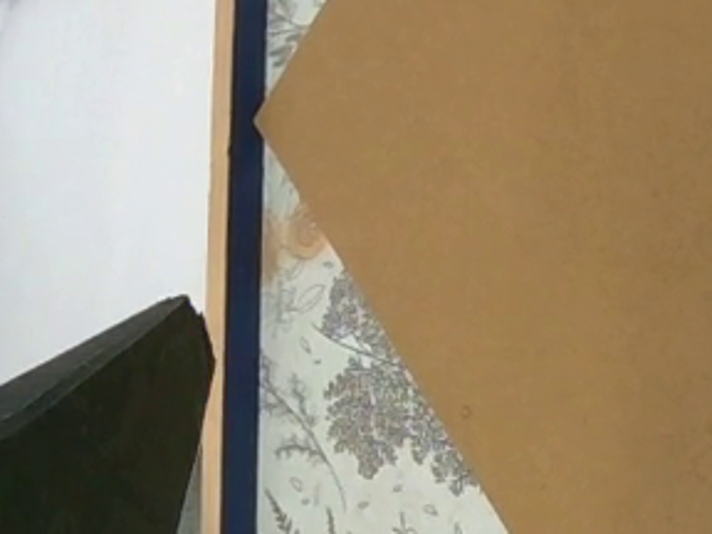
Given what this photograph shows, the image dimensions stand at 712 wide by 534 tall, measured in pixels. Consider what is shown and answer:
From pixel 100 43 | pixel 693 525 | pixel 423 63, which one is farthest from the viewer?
pixel 100 43

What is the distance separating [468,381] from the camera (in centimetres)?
40.2

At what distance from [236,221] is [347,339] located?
8.5 centimetres

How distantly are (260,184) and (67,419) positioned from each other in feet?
1.323

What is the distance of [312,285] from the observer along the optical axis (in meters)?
0.478

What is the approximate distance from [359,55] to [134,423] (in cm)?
35.2

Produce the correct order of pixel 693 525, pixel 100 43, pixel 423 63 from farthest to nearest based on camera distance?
pixel 100 43
pixel 423 63
pixel 693 525

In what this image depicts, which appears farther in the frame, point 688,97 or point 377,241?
point 377,241

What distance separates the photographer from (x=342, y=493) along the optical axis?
0.454 metres

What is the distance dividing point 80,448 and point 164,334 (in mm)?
27

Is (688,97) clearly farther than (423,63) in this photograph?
No

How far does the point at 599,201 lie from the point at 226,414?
0.691 ft

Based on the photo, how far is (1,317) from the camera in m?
0.709

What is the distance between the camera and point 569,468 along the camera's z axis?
362mm

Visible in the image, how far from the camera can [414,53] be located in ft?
1.432

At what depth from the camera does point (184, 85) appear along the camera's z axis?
0.568m

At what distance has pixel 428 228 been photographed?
423 millimetres

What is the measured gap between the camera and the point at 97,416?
0.117 metres

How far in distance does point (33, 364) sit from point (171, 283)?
0.500ft

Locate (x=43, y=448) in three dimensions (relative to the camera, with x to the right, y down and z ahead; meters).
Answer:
(-0.028, 0.016, 0.105)

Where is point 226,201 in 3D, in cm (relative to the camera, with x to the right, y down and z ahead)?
(-5.7, -3.1, 50.1)

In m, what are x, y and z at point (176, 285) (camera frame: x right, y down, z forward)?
(-0.088, 0.008, 0.559)
